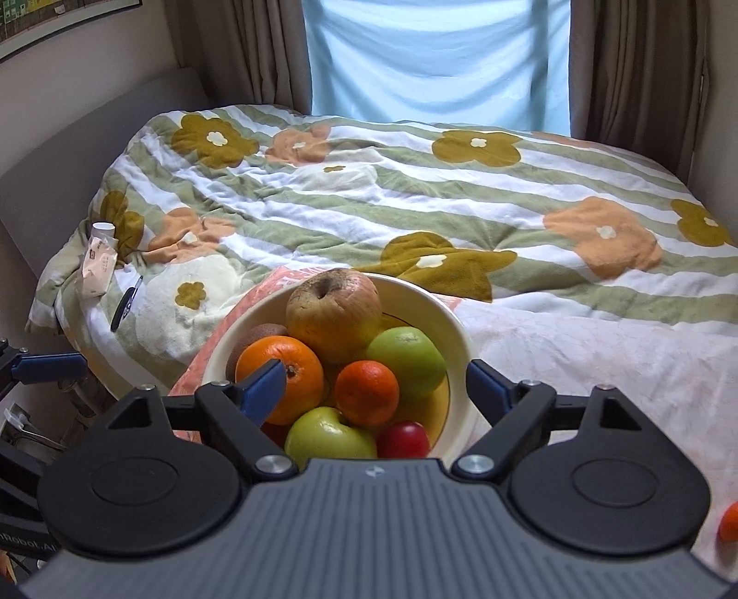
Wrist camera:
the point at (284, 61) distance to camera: 121.1 cm.
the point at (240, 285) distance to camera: 65.8 cm.
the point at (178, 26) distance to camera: 105.4 cm.
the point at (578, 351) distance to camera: 24.4 cm.
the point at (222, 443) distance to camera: 6.9 cm.
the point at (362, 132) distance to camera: 102.7 cm.
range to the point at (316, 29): 117.5 cm.
